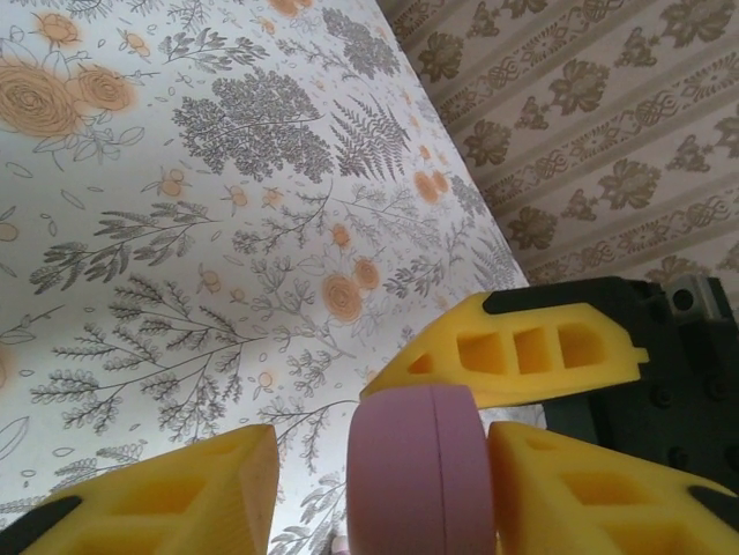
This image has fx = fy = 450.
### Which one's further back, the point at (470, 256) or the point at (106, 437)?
The point at (470, 256) sits farther back.

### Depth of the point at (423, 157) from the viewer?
The camera is 53.2 centimetres from the point at (423, 157).

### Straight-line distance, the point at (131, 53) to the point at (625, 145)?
Estimated: 55.1 centimetres.

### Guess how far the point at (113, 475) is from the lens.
7.0 centimetres from the camera.

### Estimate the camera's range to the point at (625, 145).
It's about 56.5 centimetres away.

